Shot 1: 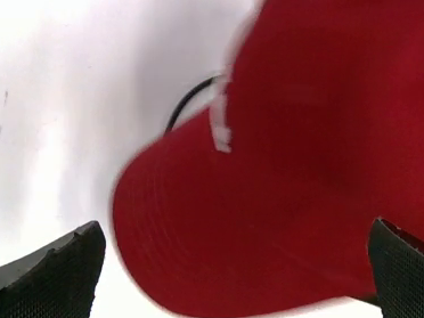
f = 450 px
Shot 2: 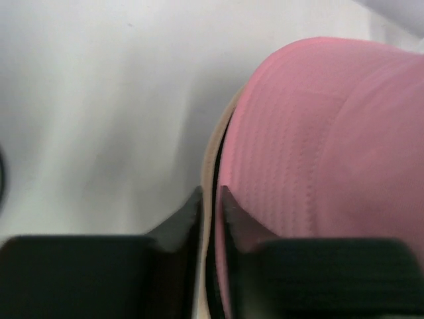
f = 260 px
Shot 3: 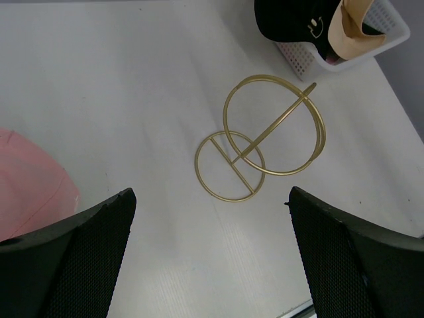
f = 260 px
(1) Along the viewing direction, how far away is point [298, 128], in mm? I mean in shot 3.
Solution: 585 millimetres
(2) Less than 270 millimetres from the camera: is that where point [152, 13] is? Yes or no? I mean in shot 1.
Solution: no
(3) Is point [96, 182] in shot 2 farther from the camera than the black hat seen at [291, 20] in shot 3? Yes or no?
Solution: no
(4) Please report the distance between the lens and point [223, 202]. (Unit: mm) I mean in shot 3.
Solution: 478 millimetres
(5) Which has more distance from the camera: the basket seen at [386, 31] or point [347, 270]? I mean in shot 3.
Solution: the basket seen at [386, 31]
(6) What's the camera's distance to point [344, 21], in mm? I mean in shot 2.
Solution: 440 millimetres
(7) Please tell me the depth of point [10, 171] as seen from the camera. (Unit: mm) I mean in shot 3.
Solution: 211 millimetres
